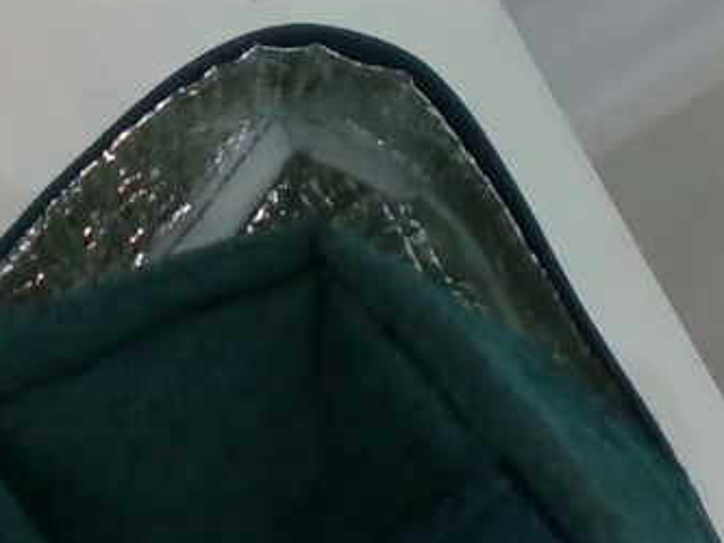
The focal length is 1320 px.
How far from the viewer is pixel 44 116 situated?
0.452 metres

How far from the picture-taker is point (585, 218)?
832mm

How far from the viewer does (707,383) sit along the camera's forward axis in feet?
2.818

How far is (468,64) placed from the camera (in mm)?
792

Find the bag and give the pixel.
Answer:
(255, 537)

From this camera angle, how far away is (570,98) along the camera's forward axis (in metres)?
1.305

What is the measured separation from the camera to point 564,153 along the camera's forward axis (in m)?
0.856

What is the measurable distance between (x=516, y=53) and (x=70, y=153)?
47.3 cm

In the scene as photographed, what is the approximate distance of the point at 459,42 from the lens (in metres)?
0.798

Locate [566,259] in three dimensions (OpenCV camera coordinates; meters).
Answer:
(0.118, -0.007, 0.767)

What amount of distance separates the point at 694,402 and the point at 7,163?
1.722 feet

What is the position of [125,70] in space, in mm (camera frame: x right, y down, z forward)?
(-90, -77, 503)

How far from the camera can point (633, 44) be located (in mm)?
1207
